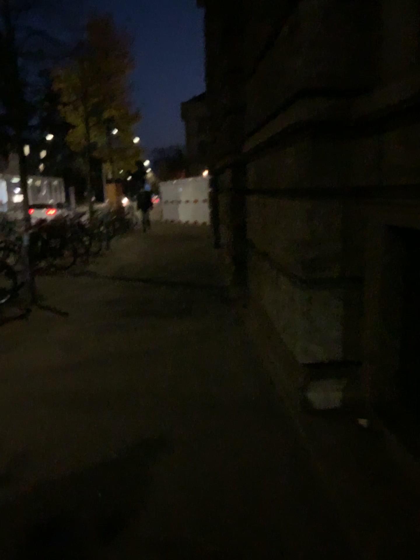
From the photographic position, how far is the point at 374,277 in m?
2.55

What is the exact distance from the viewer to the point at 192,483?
220cm

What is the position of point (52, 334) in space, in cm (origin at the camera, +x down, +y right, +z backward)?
(61, -158, -473)

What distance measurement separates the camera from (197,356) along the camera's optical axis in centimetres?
387

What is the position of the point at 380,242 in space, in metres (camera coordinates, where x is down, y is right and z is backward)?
(-0.17, 0.91, -2.50)

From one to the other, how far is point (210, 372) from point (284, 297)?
92 centimetres

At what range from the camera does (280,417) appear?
2742 millimetres

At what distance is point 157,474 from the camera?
7.48ft

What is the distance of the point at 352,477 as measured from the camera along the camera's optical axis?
6.98 ft

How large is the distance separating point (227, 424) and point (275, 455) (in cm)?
42

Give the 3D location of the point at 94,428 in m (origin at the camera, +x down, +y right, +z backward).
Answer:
(0.91, -0.68, -2.76)

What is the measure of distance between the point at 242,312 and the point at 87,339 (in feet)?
5.22

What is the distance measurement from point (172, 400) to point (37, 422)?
2.78ft

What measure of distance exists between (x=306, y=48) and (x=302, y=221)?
3.00ft

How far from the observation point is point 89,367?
3.76 meters

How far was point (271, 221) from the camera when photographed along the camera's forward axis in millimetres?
3184

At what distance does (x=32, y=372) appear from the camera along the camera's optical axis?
374 centimetres
